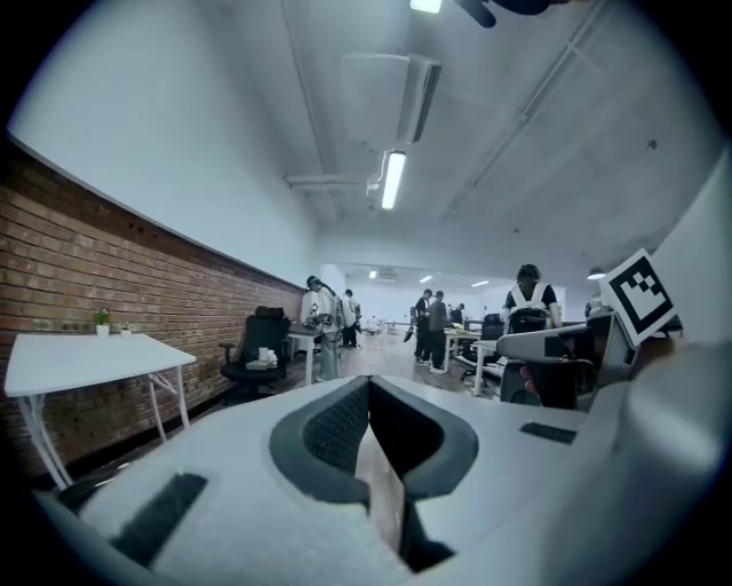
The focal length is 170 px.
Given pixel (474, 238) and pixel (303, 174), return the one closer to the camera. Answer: pixel (303, 174)
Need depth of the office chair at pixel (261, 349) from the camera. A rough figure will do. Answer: 1.5 m
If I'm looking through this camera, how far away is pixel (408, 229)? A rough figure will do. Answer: 3.9 m
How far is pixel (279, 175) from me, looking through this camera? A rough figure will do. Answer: 1.9 m
